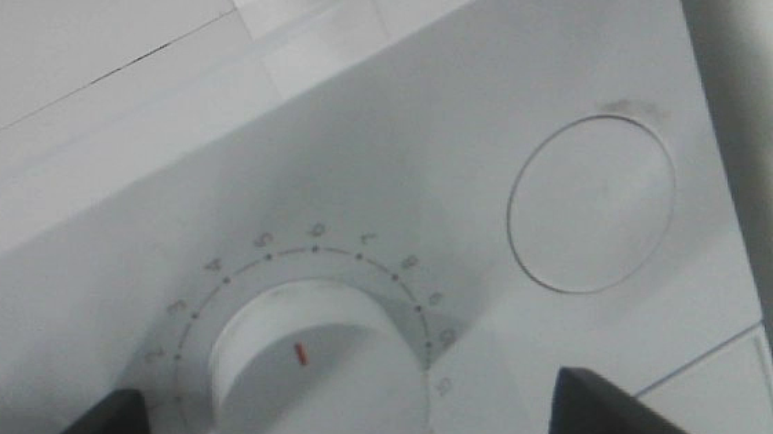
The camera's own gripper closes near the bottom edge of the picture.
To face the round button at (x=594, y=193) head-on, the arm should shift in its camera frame up.
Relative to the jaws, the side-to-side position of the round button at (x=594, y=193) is 0.050 metres right.
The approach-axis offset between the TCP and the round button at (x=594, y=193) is 0.024 metres.
